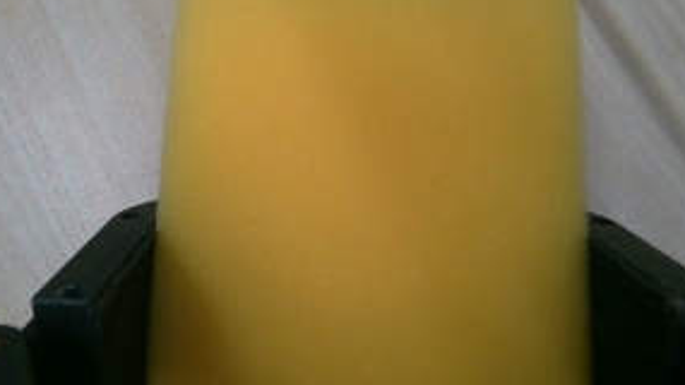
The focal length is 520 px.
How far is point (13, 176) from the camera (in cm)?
12.1
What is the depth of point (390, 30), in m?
0.086
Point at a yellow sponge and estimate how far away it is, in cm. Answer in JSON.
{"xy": [371, 347], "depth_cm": 7.9}
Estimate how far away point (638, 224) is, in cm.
11.3
